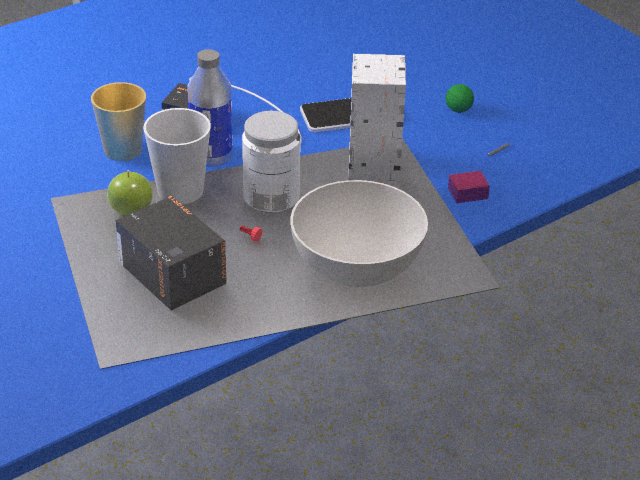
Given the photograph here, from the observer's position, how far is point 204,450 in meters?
2.767

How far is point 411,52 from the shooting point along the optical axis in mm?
2242

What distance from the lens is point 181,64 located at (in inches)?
86.64

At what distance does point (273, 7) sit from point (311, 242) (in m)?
0.666

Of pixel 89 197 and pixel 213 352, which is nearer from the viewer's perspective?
pixel 213 352

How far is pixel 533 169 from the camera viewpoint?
199.4 cm

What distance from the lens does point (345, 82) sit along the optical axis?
216.8cm

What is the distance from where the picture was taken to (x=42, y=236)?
1854 millimetres

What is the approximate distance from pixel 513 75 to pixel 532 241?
45.80 inches

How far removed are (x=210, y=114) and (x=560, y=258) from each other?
5.000 ft

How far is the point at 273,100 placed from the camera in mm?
2124

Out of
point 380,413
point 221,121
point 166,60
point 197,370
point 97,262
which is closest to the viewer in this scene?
point 197,370

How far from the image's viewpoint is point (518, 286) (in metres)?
3.178

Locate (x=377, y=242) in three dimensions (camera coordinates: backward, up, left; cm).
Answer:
(-184.1, -0.3, -7.6)

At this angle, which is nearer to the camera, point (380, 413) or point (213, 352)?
point (213, 352)

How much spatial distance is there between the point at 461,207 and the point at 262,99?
0.384 meters

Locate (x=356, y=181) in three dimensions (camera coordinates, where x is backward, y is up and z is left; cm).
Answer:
(-183.3, 7.7, -4.8)
